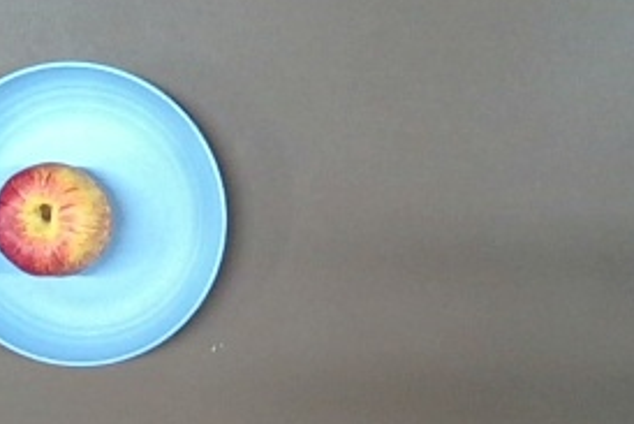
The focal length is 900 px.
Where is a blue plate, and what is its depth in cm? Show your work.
Location: (84, 114)
Opposite edges: (75, 63), (75, 364)
Apparent size = 364 - 63 = 301 px
True size ≈ 19.8 cm
Depth = focal length * true size / apparent size = 900 * 19.8 / 301 = 59.2 cm
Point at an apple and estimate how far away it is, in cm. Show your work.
Location: (54, 212)
Opposite edges: (52, 163), (52, 274)
Apparent size = 274 - 163 = 111 px
True size ≈ 6.8 cm
Depth = focal length * true size / apparent size = 900 * 6.8 / 111 = 55.1 cm
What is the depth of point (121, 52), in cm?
58.9
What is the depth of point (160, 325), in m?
0.606
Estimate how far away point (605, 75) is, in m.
0.586
